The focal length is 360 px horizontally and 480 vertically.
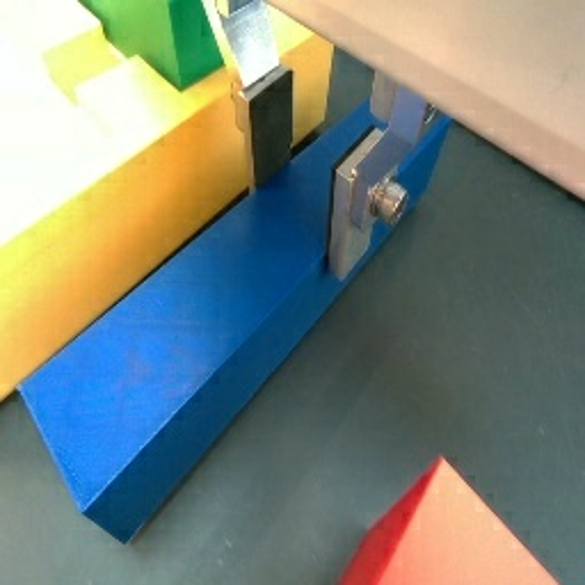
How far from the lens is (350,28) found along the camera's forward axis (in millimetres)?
71

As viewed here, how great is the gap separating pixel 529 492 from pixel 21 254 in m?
0.20

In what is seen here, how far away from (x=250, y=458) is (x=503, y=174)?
0.21 meters

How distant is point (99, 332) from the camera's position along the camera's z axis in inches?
4.91

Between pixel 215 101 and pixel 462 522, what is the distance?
0.15m

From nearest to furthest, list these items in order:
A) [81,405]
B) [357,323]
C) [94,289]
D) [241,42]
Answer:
[81,405], [241,42], [94,289], [357,323]

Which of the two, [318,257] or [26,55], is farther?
[26,55]

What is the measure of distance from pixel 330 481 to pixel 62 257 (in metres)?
0.12

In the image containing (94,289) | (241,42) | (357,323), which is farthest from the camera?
(357,323)

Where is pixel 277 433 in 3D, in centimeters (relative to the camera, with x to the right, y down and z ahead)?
(-0.3, 4.4, 14.8)

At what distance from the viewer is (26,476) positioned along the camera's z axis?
13.4cm

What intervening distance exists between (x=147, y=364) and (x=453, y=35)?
109mm

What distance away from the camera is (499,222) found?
0.697 feet

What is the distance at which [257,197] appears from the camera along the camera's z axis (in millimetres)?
160

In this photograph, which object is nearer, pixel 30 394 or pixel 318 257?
pixel 30 394

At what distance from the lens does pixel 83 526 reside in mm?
128

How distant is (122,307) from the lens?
0.13 metres

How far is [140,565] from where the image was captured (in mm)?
124

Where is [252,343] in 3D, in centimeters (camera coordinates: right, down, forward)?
(-1.2, 1.4, 13.2)

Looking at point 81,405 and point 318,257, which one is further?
point 318,257

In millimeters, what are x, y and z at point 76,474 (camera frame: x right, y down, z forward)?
(-61, 40, 103)

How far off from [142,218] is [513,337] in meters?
0.18

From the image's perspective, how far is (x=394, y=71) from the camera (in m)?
0.07
